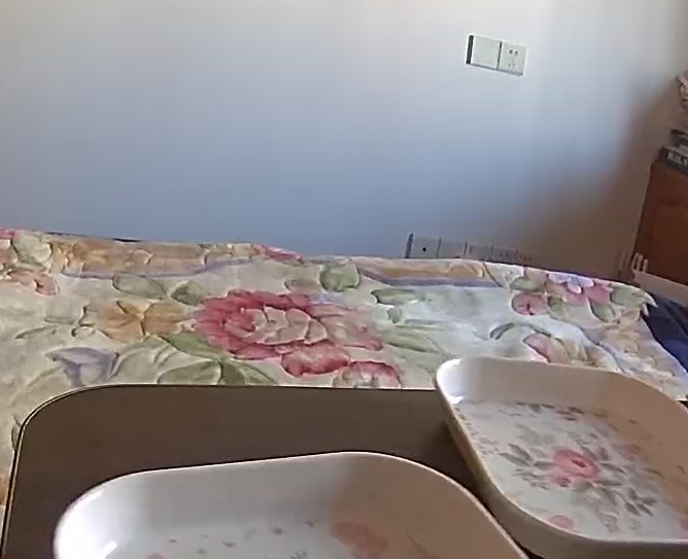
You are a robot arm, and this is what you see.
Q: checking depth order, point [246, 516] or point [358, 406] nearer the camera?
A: Point [246, 516]
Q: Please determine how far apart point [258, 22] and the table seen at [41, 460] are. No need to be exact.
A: 1.8 meters
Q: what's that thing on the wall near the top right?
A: a wall switch and power socket
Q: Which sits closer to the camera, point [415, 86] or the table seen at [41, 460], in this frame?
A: The table seen at [41, 460]
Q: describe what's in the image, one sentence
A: Two white floral-patterned dishes sit on a dark surface in front of a floral cloth, with a plain wall with outlets behind.
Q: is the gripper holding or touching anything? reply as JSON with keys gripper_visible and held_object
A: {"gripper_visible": false, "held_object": null}
